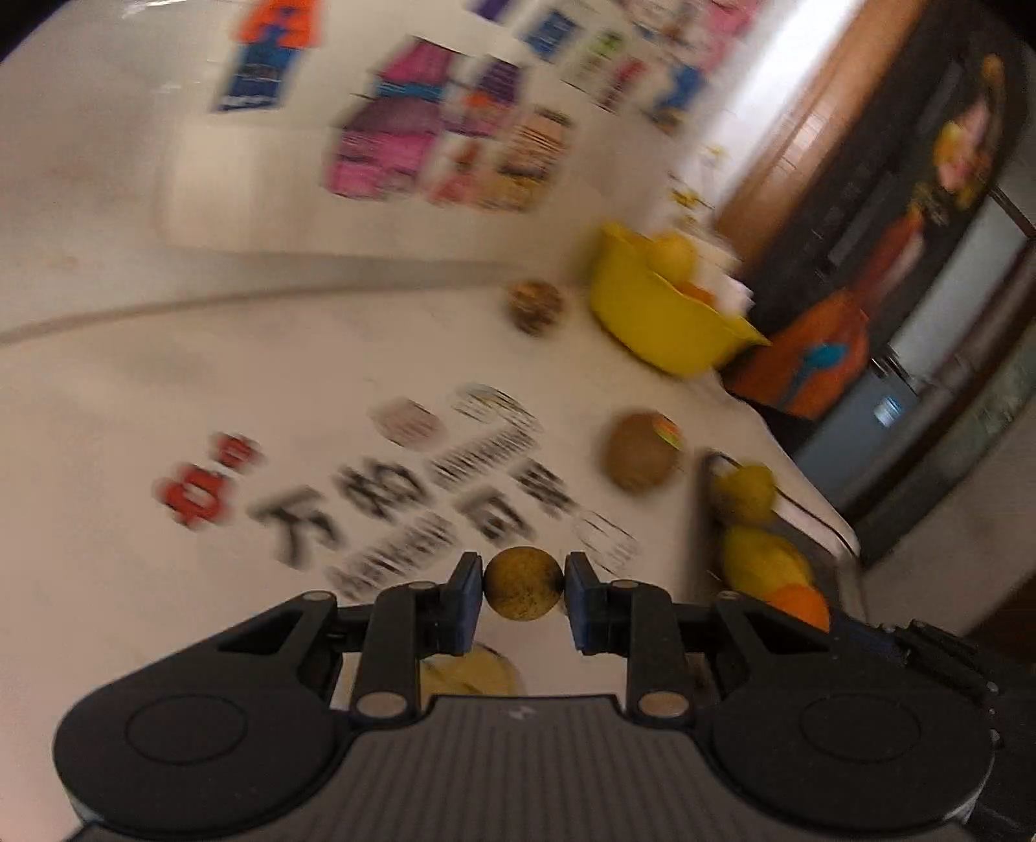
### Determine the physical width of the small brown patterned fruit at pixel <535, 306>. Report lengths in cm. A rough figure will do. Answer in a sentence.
A gripper closing on the small brown patterned fruit at pixel <535, 306> needs an opening of about 5 cm.

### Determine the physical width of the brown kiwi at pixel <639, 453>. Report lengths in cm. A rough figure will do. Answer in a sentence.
A gripper closing on the brown kiwi at pixel <639, 453> needs an opening of about 5 cm.

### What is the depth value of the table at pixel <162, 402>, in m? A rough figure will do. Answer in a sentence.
The estimated depth of the table at pixel <162, 402> from the camera is 0.17 m.

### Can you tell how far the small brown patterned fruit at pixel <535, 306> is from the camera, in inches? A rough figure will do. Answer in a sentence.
The small brown patterned fruit at pixel <535, 306> appears at a camera distance of 15 in.

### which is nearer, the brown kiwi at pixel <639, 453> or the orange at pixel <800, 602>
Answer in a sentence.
For the brown kiwi at pixel <639, 453> versus the orange at pixel <800, 602>, closer to the camera is the orange.

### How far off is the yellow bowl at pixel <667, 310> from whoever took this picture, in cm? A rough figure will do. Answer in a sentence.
Measured from the camera, the yellow bowl at pixel <667, 310> is 44 cm away.

